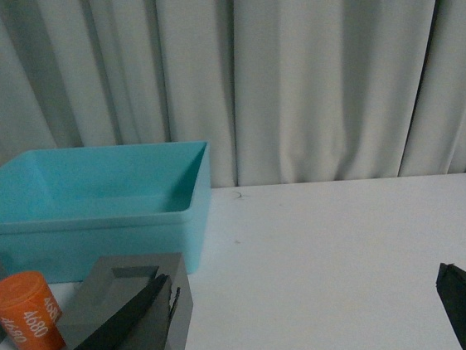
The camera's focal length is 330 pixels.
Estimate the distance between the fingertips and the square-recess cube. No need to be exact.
267mm.
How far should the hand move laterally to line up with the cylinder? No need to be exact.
Left by 229mm.
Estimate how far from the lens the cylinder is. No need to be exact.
306mm.
